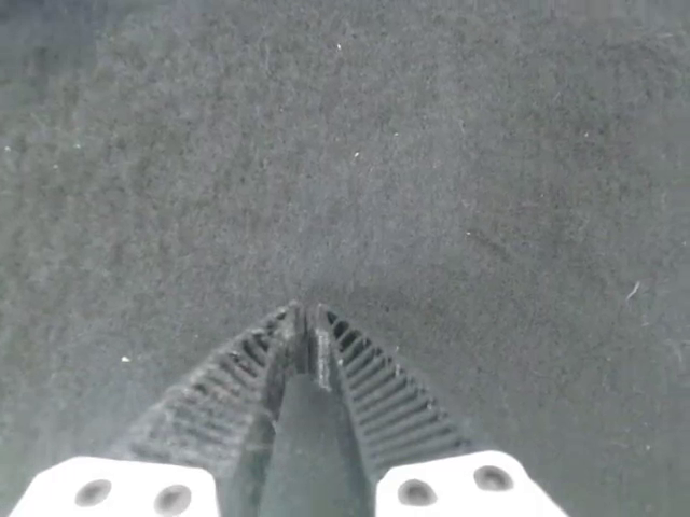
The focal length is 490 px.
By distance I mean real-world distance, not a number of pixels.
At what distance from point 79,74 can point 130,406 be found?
93mm

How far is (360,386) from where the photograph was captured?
10.1 cm

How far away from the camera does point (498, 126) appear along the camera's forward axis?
0.498 feet

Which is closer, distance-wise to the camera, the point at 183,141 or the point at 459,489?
the point at 459,489

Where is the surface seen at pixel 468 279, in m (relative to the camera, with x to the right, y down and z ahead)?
(0.039, 0.008, 0.148)

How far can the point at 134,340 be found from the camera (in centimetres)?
13.6

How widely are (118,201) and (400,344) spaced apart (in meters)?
0.090

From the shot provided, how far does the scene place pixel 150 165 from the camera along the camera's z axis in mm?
139

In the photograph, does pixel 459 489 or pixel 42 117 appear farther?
pixel 42 117

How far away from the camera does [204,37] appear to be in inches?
5.60

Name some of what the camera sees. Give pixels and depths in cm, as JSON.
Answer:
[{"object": "black table", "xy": [485, 162], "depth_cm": 15.1}]

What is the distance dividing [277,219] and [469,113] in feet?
0.222

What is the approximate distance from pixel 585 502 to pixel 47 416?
0.157 metres

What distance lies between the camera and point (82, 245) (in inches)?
5.34

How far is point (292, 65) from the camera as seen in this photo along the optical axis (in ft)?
0.476

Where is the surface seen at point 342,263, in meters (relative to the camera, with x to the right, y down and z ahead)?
(0.001, 0.003, 0.144)

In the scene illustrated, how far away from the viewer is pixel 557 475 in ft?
0.486
